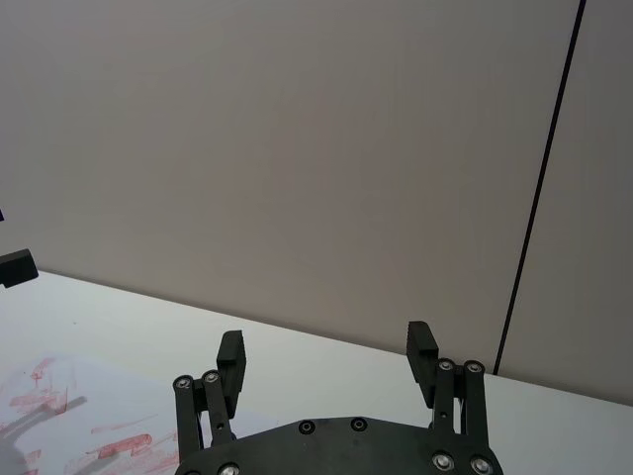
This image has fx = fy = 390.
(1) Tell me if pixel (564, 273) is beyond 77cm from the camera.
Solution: no
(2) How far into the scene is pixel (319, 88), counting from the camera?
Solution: approximately 42.5cm
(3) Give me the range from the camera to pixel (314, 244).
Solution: approximately 47.7cm
